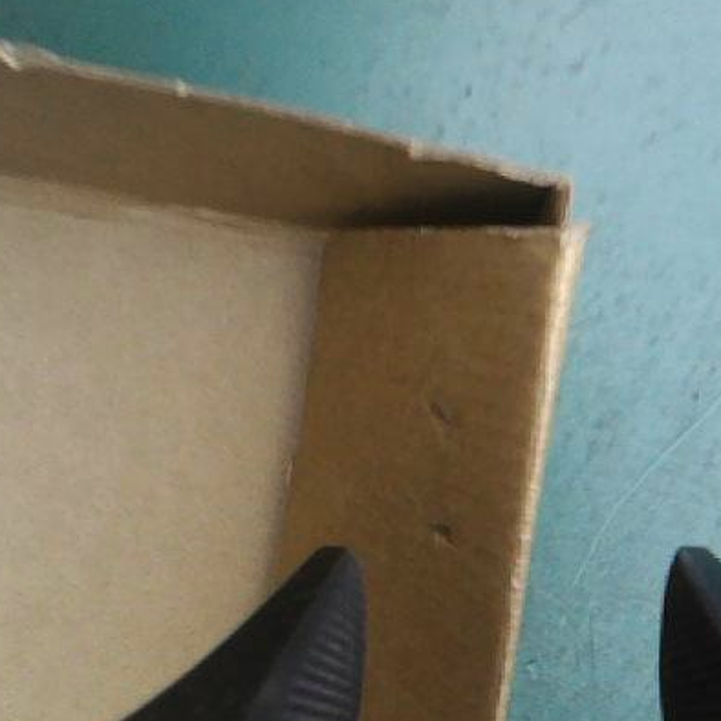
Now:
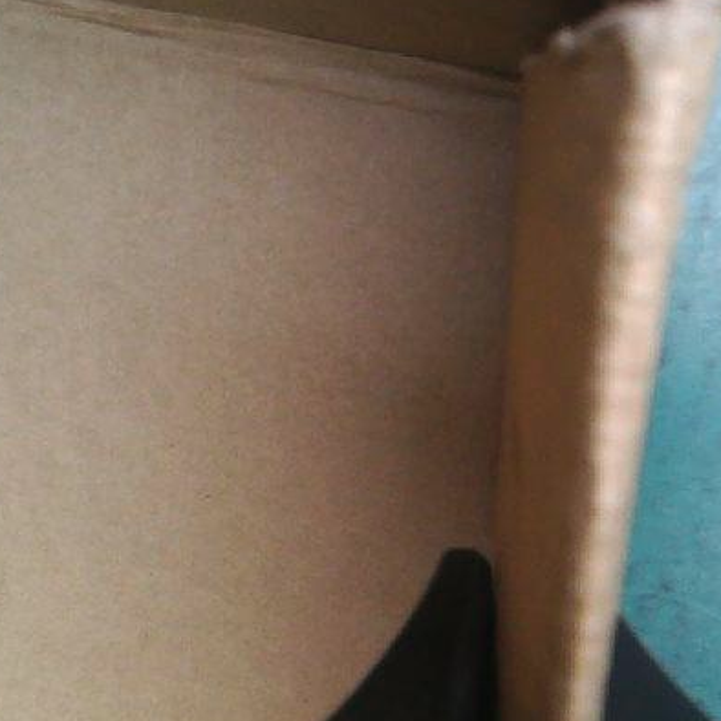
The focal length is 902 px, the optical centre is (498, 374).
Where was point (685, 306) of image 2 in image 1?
[558, 398]
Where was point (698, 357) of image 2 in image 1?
[562, 430]
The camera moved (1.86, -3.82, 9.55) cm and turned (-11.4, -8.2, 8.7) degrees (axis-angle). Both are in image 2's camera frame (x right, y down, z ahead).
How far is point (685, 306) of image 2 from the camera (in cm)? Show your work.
Same point in image 1: (558, 398)
Lens distortion: small
Corrected for the turn = (558, 398) rotated by (11.4, 8.2, -8.7) degrees = (681, 196)
Shift in y = 196 - 306 = -110 px
Pixels from centre = 196 - 374 = -178 px
Depth = (focal length × move down - pixels from centre × move ahead) / shift = (902 × (-3.82) - (-178) × 9.55) / (-110) = (-3445.64 - (-1699.9)) / (-110) = -1745.74 / (-110) = 15.9 cm
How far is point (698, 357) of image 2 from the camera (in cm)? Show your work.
Same point in image 1: (562, 430)
Lens distortion: small
Corrected for the turn = (562, 430) rotated by (11.4, 8.2, -8.7) degrees = (689, 229)
Shift in y = 229 - 357 = -128 px
Pixels from centre = 229 - 374 = -145 px
Depth = (focal length × move down - pixels from centre × move ahead) / shift = (902 × (-3.82) - (-145) × 9.55) / (-128) = (-3445.64 - (-1384.75)) / (-128) = -2060.89 / (-128) = 16.1 cm
